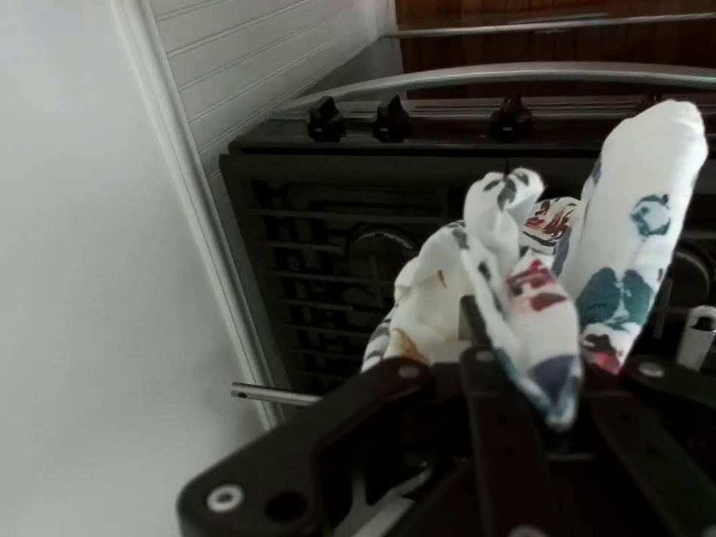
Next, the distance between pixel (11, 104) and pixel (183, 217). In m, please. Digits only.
0.269
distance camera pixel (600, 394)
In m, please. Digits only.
0.103
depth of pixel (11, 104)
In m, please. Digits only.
0.561
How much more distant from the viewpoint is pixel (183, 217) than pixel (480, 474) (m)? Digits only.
0.717
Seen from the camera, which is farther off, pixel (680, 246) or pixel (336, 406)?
pixel (680, 246)
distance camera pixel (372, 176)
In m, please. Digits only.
0.657
